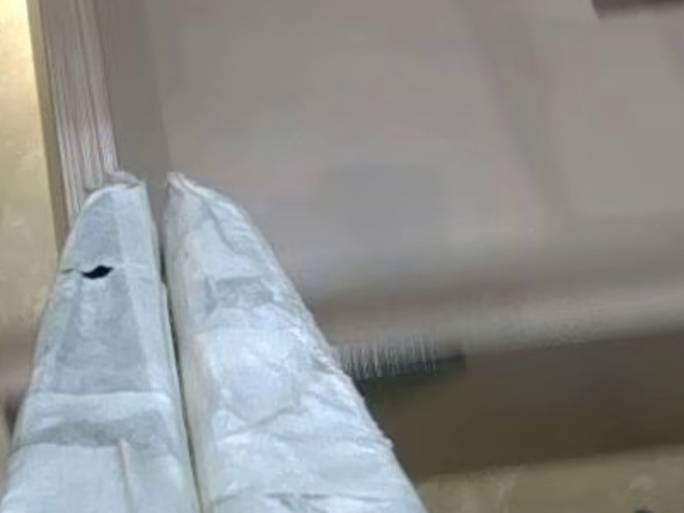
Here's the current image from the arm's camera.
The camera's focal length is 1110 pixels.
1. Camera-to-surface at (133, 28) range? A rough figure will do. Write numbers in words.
Four hundred seventy-eight millimetres
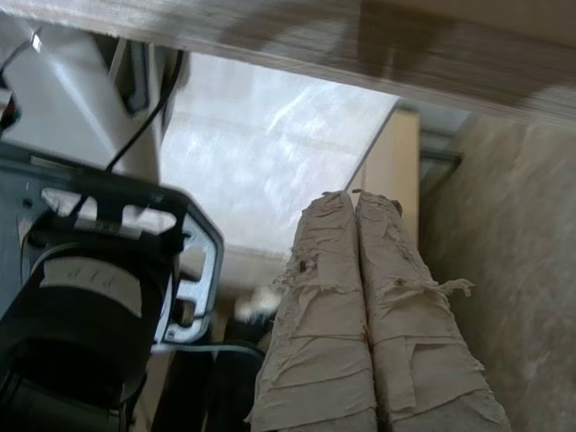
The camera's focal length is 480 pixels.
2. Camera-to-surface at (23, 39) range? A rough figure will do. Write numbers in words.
Four hundred twenty-eight millimetres
